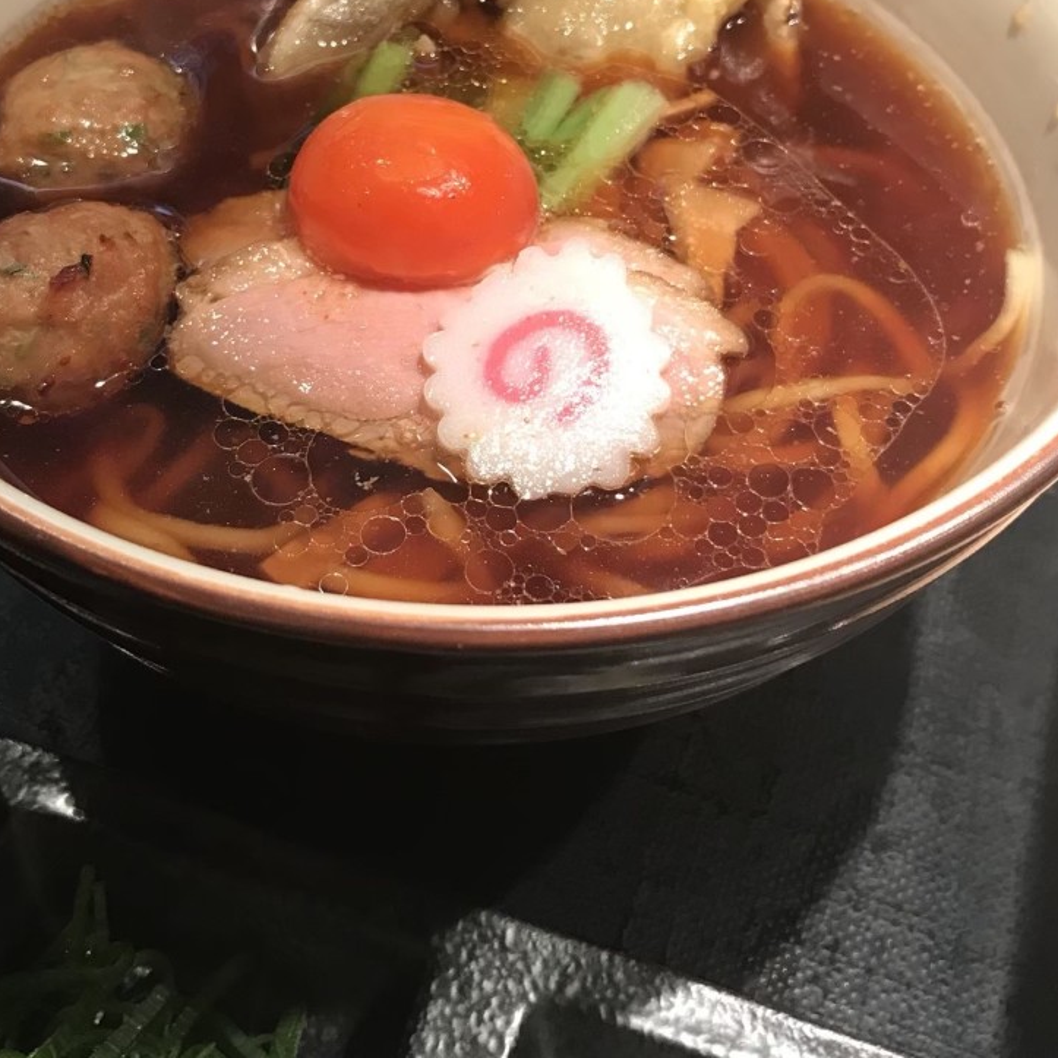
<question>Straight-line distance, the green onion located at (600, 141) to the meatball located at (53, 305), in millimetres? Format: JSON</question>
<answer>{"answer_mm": 86}</answer>
